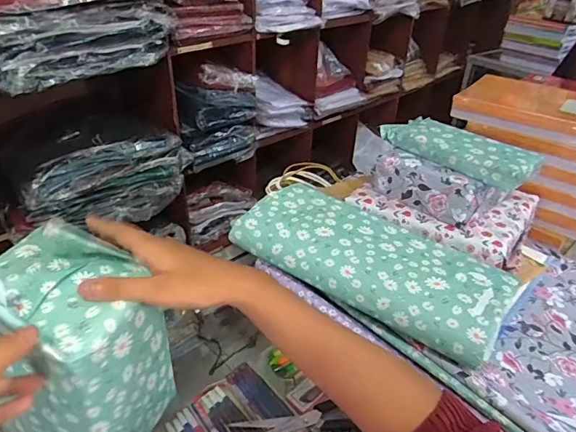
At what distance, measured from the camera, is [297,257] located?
53.2 cm

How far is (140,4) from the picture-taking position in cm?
84.9

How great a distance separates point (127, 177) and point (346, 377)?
80.9 centimetres

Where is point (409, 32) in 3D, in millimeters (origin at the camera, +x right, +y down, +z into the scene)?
(436, -657, 1587)

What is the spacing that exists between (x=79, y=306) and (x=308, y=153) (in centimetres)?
126.2

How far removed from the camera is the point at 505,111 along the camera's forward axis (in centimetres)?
64.8

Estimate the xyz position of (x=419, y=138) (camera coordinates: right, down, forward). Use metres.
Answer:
(0.177, -0.105, 0.600)

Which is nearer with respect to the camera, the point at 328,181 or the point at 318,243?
the point at 318,243

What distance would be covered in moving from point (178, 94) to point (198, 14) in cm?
19.3

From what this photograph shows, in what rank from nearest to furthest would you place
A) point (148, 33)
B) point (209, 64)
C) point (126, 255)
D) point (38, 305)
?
point (38, 305) < point (126, 255) < point (148, 33) < point (209, 64)

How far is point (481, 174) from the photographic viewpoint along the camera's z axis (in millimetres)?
548

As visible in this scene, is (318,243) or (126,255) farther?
(318,243)

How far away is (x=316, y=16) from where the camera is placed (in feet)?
4.055

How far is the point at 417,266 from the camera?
0.501 meters

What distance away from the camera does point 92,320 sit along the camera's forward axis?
0.311 m

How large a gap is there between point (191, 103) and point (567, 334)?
0.918m

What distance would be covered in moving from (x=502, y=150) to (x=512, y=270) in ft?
0.502

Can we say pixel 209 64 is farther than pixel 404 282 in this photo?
Yes

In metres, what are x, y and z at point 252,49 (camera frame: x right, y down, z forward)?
(-0.093, -0.438, 1.155)

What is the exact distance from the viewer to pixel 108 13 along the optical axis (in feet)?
2.697

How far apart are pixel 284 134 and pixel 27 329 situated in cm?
121.4

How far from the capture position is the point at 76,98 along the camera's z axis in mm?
1182

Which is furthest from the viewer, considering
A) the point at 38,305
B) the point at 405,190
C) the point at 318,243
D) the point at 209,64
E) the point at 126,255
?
the point at 209,64
